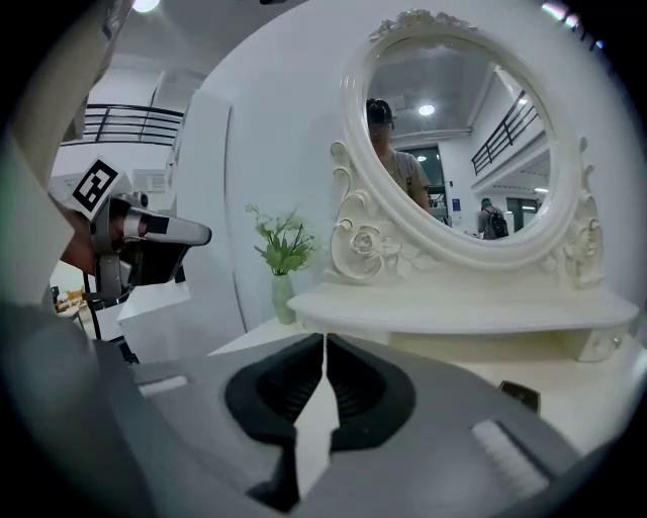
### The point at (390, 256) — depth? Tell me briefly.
Depth: 29.4 cm.

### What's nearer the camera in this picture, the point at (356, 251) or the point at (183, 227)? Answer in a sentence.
The point at (183, 227) is the nearer one.

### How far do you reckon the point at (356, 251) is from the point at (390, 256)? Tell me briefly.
Straight line: 7.1 cm.

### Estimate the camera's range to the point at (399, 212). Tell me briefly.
Around 25.9 cm.

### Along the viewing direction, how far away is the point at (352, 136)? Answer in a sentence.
I'd say 27.0 cm.

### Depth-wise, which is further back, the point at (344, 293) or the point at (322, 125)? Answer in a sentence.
The point at (322, 125) is more distant.

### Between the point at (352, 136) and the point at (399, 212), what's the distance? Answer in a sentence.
They're about 19.4 cm apart.

